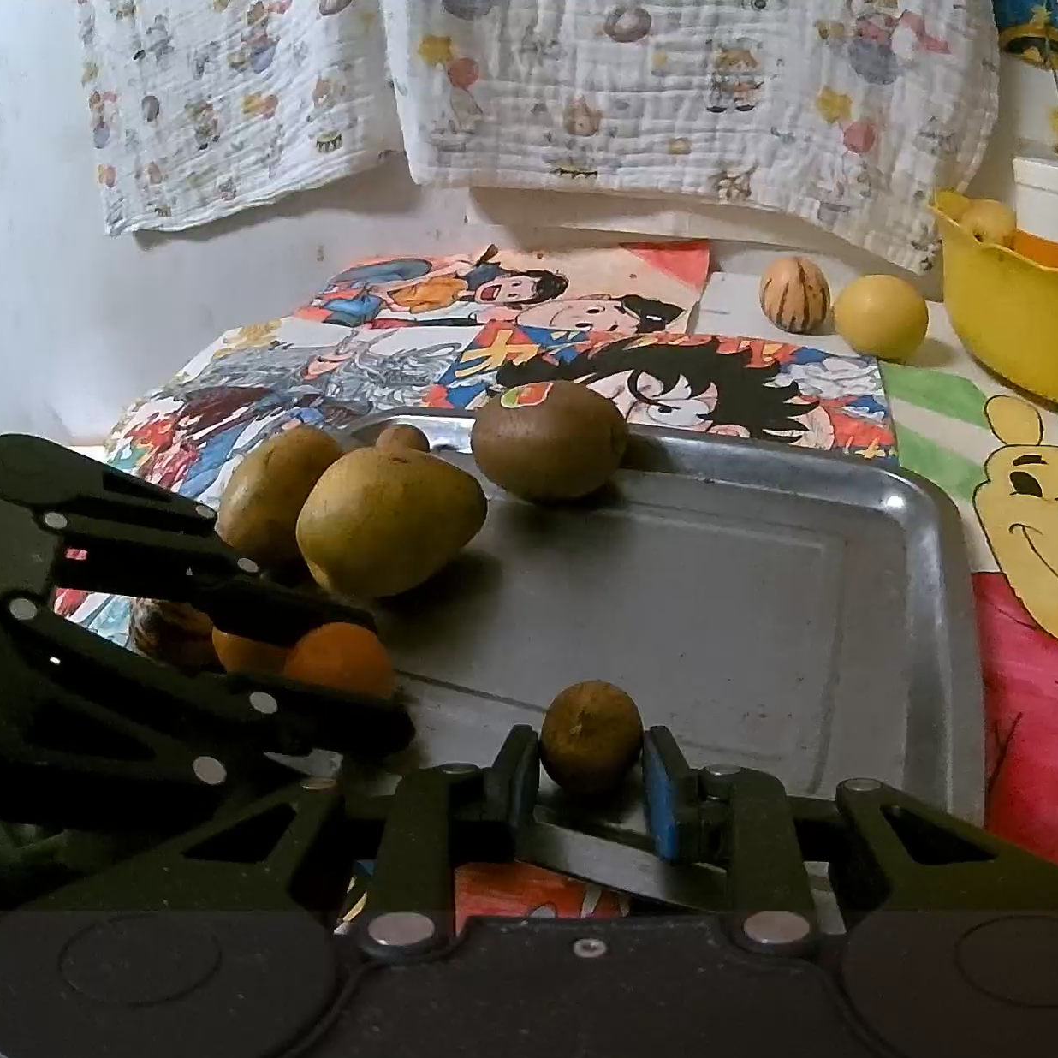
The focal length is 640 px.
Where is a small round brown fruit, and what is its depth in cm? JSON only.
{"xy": [590, 747], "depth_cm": 14.1}
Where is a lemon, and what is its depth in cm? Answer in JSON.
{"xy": [879, 315], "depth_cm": 33.8}
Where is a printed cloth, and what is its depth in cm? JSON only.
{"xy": [584, 95], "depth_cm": 38.4}
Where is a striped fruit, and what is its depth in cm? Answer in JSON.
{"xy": [793, 294], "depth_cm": 37.3}
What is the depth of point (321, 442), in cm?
24.9
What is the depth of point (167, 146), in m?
0.48
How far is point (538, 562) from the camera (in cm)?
24.7
